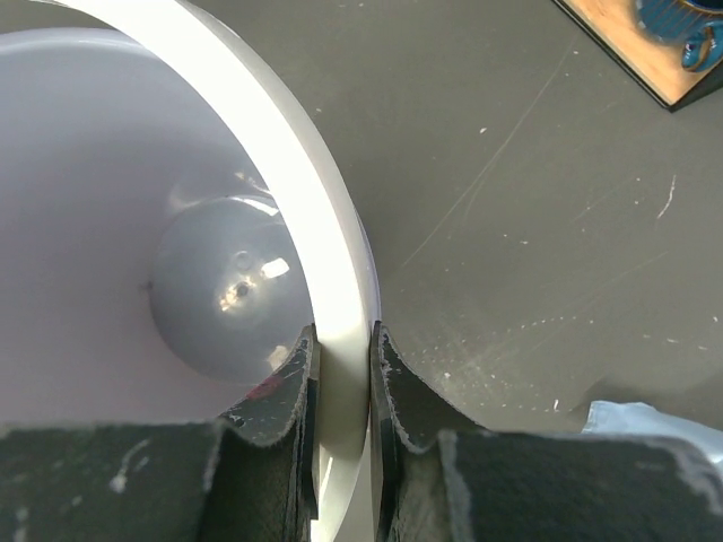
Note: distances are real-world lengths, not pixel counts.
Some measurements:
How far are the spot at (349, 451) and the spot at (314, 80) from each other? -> Somewhere around 39.4 cm.
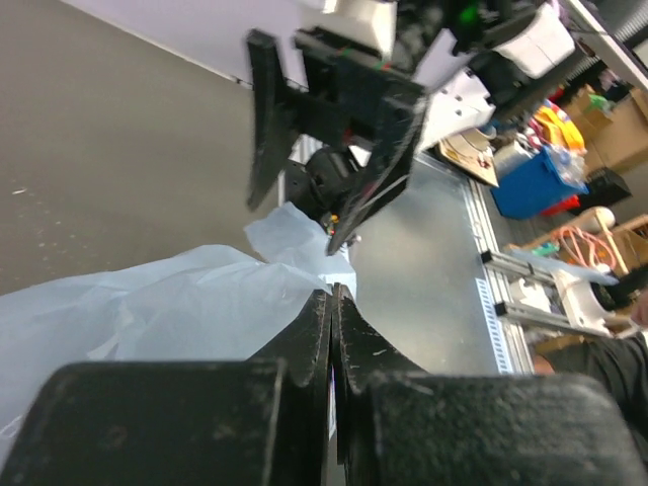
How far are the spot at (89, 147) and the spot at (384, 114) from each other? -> Somewhere around 42.3 cm.
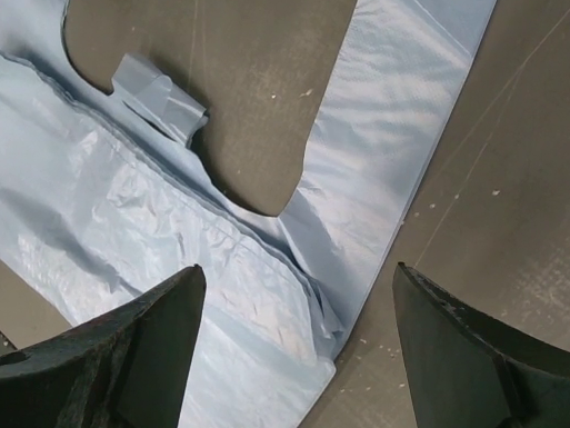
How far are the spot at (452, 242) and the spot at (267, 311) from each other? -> Somewhere around 11.7 cm.
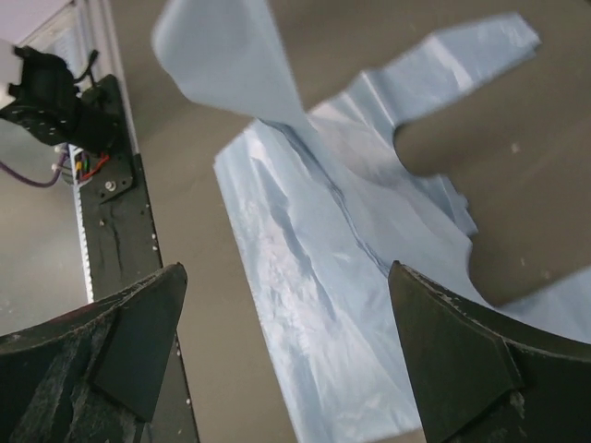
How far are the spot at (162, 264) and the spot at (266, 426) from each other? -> Somewhere around 22.5 cm.
